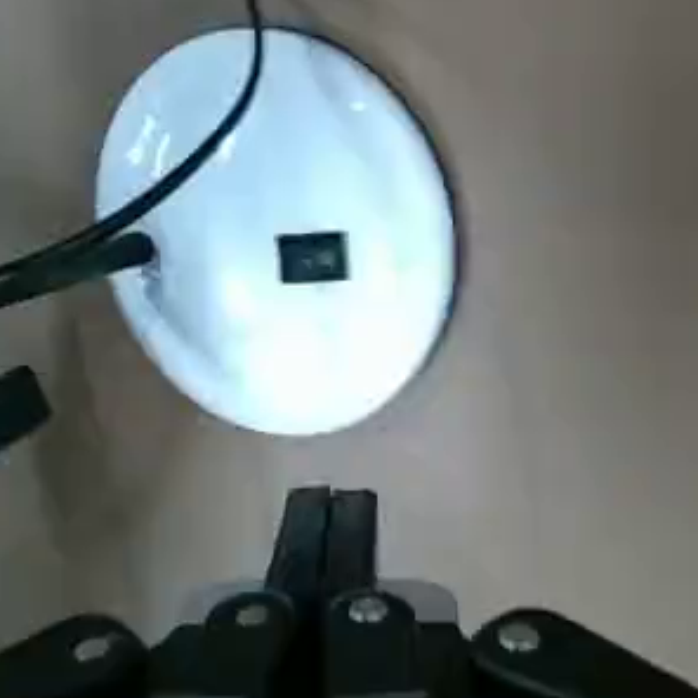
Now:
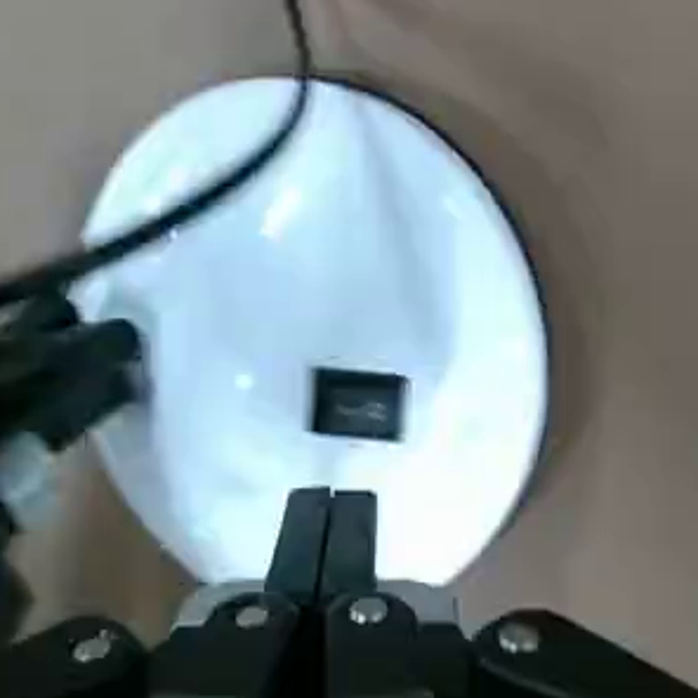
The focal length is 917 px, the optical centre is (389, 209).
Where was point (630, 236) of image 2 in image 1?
[534, 105]
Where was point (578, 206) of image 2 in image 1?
[490, 89]
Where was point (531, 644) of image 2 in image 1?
on the gripper
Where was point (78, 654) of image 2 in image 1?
on the gripper
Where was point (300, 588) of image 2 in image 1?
on the gripper
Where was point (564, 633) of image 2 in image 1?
on the gripper
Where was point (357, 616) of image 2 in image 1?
on the gripper
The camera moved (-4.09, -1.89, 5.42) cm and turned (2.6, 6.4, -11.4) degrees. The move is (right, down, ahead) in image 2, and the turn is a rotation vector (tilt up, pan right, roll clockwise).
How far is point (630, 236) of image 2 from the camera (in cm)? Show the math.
Match in image 1: (534, 105)
Lens distortion: small
Corrected for the turn = (534, 105) rotated by (-2.6, -6.4, 11.4) degrees = (444, 168)
Parallax in x = 444 - 630 = -186 px
Pixels from centre = 444 - 389 = 55 px
Depth = (focal length * move right - pixels from centre * move ahead) / parallax = (917 * (-4.09) - 55 * 5.42) / (-186) = (-3750.53 - 298.1) / (-186) = -4048.63 / (-186) = 21.8 cm
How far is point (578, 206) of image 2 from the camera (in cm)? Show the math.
Match in image 1: (490, 89)
Lens distortion: small
Corrected for the turn = (490, 89) rotated by (-2.6, -6.4, 11.4) degrees = (405, 144)
Parallax in x = 405 - 578 = -173 px
Pixels from centre = 405 - 389 = 16 px
Depth = (focal length * move right - pixels from centre * move ahead) / parallax = (917 * (-4.09) - 16 * 5.42) / (-173) = (-3750.53 - 86.72) / (-173) = -3837.25 / (-173) = 22.2 cm
